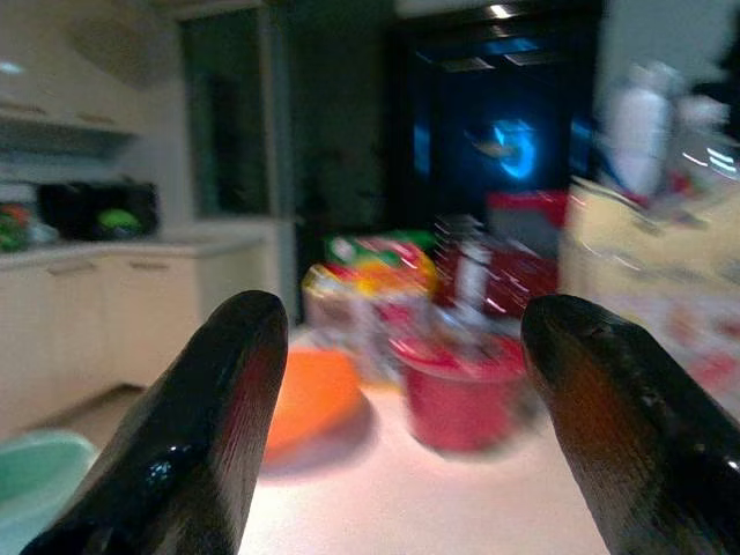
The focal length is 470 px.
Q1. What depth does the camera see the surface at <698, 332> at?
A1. 346 mm

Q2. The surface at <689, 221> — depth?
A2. 390 mm

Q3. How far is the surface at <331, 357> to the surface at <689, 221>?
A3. 359 mm

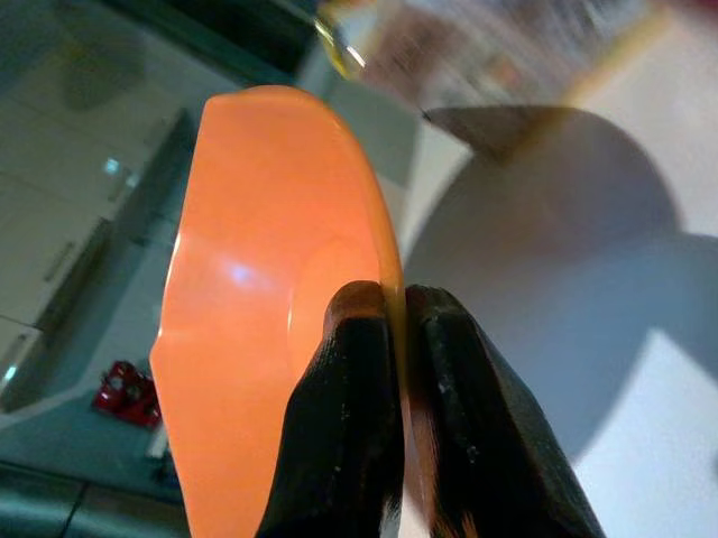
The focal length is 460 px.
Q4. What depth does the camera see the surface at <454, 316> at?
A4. 77 mm

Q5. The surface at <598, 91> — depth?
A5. 220 mm

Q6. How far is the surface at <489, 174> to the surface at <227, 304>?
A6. 182 mm

